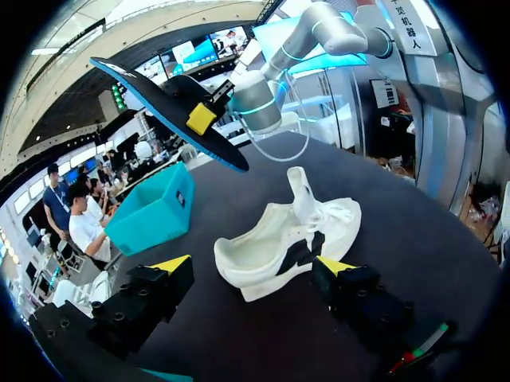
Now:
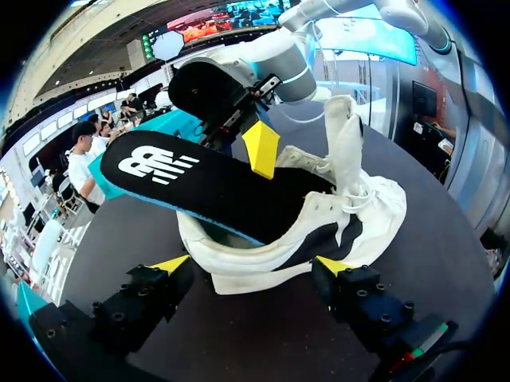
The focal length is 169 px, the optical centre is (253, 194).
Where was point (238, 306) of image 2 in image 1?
[261, 305]
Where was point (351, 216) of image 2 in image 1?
[315, 232]
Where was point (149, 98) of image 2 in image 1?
[128, 149]
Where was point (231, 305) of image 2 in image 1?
[256, 306]
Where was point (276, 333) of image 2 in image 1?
[289, 315]
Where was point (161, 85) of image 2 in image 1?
[137, 135]
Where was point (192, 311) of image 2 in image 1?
[231, 318]
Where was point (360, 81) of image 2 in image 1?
[323, 92]
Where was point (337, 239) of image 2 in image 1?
[309, 248]
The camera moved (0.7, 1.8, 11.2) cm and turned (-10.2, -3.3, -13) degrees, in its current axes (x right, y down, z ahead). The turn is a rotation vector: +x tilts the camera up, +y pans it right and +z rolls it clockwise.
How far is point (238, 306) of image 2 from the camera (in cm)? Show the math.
Same point in image 1: (261, 305)
Lens distortion: too large to triangulate
Estimated depth ≈ 15.9 cm
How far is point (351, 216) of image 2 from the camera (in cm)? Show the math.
Same point in image 1: (315, 232)
Lens distortion: too large to triangulate
Estimated depth ≈ 13.9 cm
